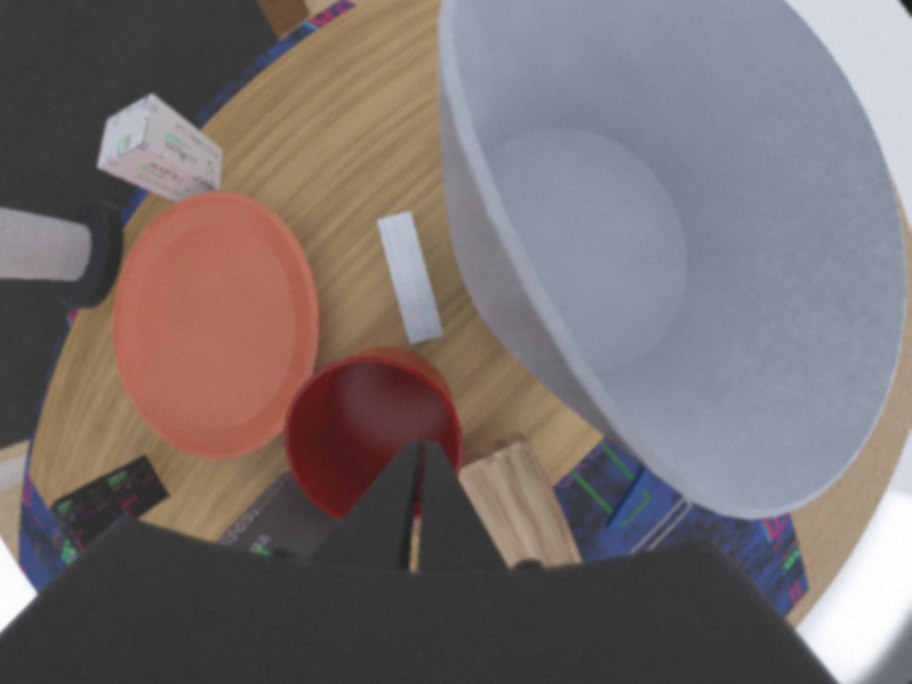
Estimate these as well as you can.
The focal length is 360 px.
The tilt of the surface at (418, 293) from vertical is 90°.
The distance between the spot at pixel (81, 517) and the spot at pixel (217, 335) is 0.15 meters.
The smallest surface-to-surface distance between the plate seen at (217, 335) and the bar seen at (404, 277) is 0.04 meters.
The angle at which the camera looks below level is 85°.
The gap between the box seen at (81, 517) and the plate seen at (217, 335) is 0.04 meters.
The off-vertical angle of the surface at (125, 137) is 89°.
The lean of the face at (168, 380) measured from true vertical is 90°.
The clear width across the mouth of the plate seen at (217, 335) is 0.16 meters.
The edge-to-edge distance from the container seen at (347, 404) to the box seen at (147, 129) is 0.15 meters.
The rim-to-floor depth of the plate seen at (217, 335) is 0.01 meters.
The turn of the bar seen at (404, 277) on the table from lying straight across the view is 75°.
